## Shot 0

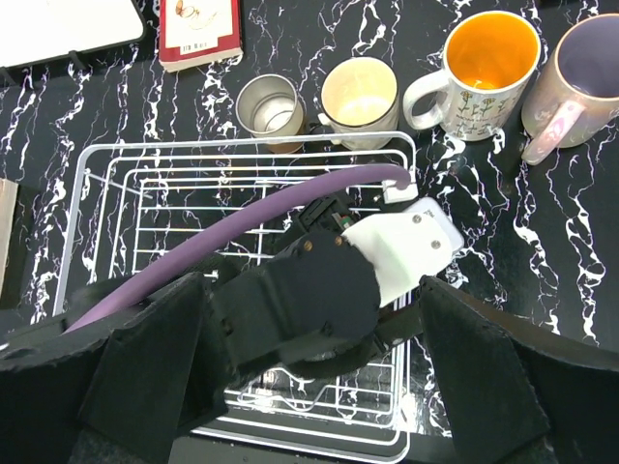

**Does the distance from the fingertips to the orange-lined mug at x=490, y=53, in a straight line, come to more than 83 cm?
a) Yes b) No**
b)

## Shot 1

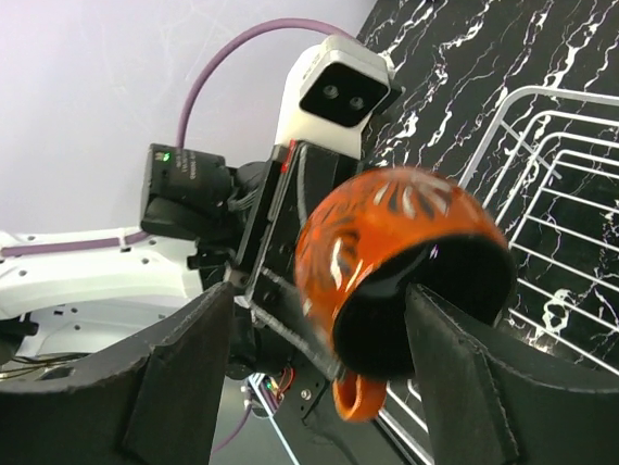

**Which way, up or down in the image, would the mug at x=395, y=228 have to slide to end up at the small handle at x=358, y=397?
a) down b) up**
a)

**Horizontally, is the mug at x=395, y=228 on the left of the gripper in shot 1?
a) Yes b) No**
b)

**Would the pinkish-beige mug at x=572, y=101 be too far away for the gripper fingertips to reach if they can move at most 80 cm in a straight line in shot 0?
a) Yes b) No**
b)

